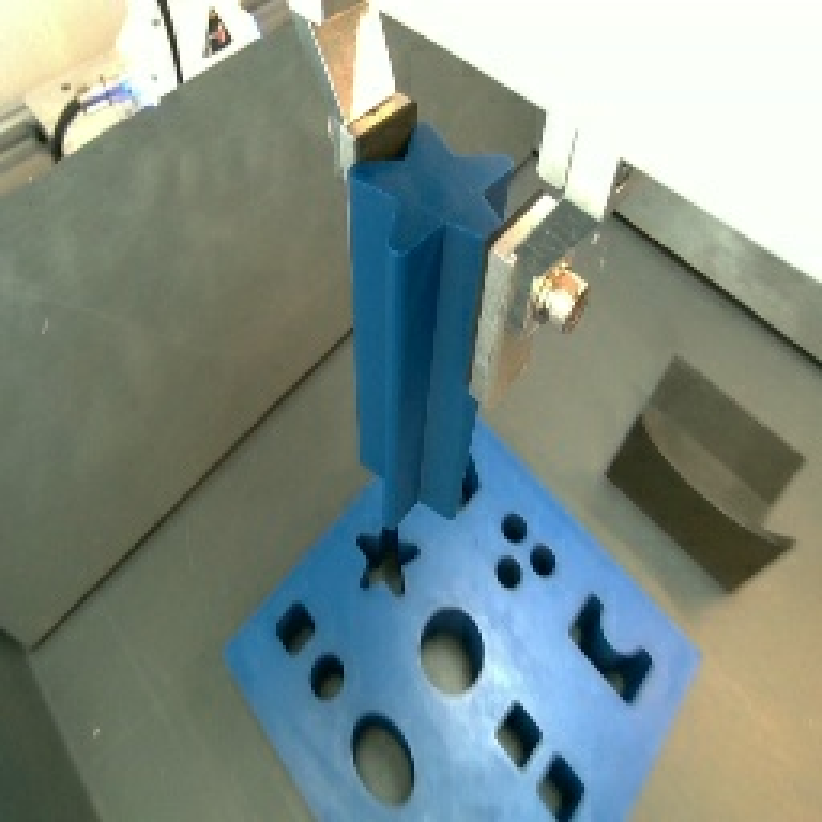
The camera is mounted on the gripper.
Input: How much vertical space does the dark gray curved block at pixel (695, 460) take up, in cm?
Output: 6.3 centimetres.
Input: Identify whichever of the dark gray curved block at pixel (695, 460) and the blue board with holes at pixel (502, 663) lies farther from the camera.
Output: The dark gray curved block.
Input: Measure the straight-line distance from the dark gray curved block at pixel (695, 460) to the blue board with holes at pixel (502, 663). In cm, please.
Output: 25.0 centimetres.
